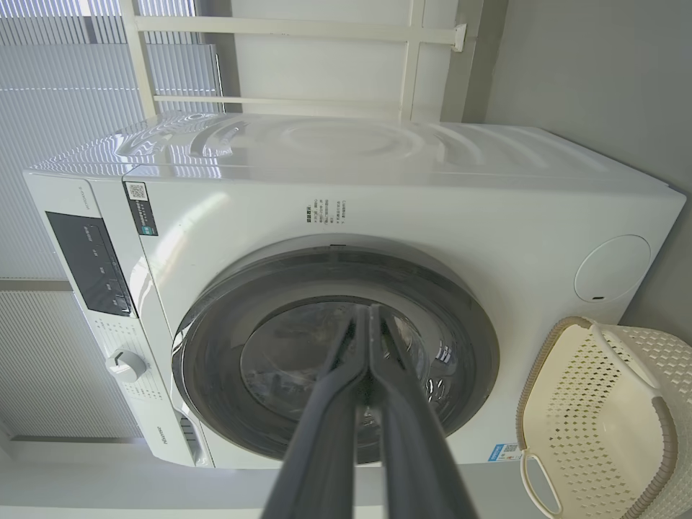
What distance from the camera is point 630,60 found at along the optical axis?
502 millimetres

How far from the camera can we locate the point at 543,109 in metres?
0.75

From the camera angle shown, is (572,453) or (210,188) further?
(572,453)

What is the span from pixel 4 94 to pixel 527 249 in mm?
1463

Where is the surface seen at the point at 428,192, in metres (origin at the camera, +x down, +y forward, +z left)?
(-0.074, 0.390, -0.093)

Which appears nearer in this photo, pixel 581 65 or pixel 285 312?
pixel 285 312

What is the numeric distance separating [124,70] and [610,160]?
122.4 cm

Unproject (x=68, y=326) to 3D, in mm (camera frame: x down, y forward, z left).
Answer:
(271, 1441, 1125)

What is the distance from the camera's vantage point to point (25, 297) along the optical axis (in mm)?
1349

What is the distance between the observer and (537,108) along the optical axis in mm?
771

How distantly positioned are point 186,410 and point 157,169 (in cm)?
37.9

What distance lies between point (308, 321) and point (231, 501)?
55.29 inches

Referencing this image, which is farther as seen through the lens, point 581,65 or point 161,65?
point 161,65

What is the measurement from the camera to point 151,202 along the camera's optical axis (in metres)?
0.39

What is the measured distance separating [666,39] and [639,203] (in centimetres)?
24.3

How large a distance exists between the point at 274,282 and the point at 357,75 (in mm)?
882

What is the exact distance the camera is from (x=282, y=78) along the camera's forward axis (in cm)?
105.6

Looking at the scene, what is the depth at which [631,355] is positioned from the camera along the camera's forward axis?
0.36 metres

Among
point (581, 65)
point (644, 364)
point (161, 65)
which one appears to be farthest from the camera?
point (161, 65)

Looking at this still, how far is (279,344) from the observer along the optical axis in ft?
1.71

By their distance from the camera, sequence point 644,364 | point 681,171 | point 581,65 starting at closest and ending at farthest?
point 644,364, point 681,171, point 581,65

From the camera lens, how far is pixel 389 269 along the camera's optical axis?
393mm

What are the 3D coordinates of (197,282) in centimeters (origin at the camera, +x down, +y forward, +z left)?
(3.0, 44.7, 18.4)
